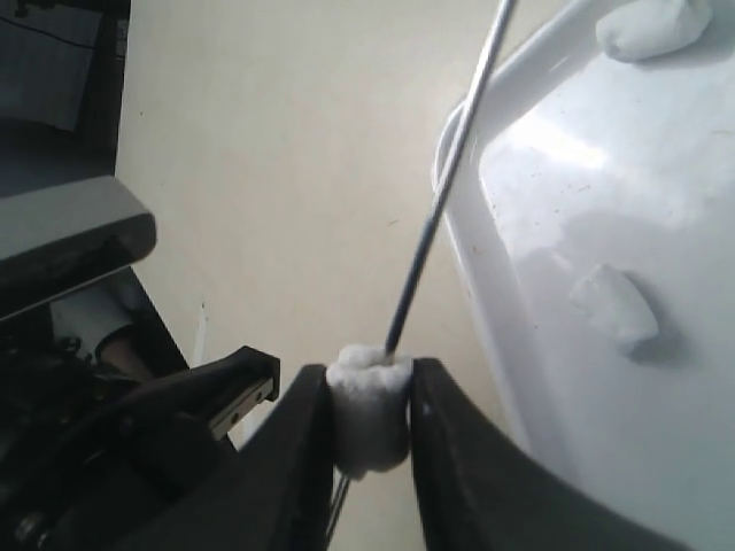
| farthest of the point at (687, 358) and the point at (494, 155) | the point at (494, 155) |
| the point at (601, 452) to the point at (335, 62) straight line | 23.7 centimetres |
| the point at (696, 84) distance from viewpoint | 16.3 centimetres |
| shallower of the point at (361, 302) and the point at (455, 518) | the point at (455, 518) |
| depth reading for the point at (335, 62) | 32.0 centimetres |
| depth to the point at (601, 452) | 18.5 centimetres |
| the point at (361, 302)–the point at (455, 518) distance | 22.4 centimetres |
